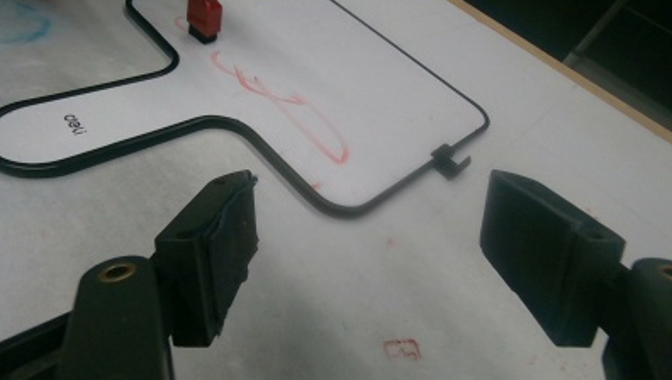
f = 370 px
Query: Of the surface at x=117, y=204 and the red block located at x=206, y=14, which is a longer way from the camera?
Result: the red block located at x=206, y=14
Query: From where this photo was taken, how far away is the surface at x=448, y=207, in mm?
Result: about 189 mm
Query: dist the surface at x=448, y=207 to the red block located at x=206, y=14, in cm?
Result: about 16.7 cm
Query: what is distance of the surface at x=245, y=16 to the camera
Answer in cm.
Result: about 25.0 cm
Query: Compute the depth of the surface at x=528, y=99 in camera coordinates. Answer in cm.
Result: about 30.1 cm
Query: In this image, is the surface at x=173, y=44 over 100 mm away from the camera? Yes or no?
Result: yes
